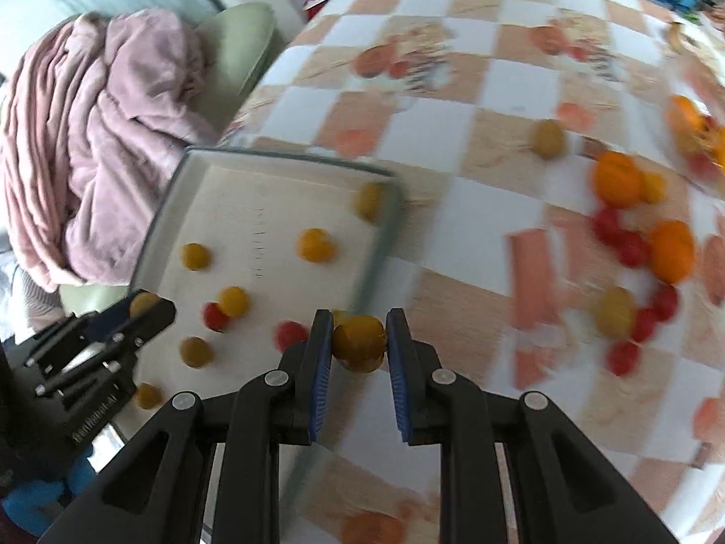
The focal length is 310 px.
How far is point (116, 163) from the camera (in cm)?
41.3
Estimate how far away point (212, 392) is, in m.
0.20
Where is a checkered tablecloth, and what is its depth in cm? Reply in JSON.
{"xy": [466, 65], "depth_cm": 22.5}
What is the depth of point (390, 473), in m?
0.15
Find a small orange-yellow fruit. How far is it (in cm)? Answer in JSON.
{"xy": [360, 341], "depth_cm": 11.1}
